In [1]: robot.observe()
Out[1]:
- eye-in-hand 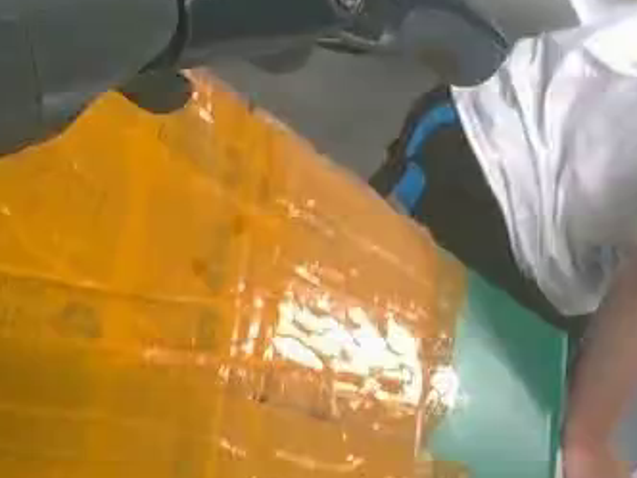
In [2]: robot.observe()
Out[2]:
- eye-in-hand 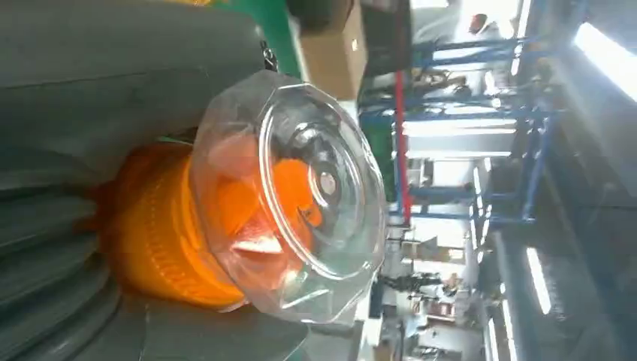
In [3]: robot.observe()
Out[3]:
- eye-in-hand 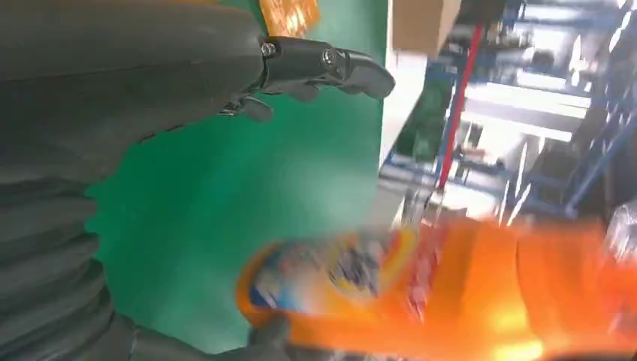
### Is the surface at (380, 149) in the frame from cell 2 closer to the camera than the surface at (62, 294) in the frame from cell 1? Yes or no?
no

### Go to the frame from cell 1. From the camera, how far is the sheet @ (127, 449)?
12.9 inches

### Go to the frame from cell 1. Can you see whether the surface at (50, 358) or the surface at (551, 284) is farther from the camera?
the surface at (551, 284)

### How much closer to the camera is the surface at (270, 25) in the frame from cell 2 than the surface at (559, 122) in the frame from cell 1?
6.8 inches

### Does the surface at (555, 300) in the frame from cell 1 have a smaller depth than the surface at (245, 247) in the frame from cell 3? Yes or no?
no

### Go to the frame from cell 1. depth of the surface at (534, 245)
34.9 inches

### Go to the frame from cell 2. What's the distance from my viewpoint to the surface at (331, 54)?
32.7 inches

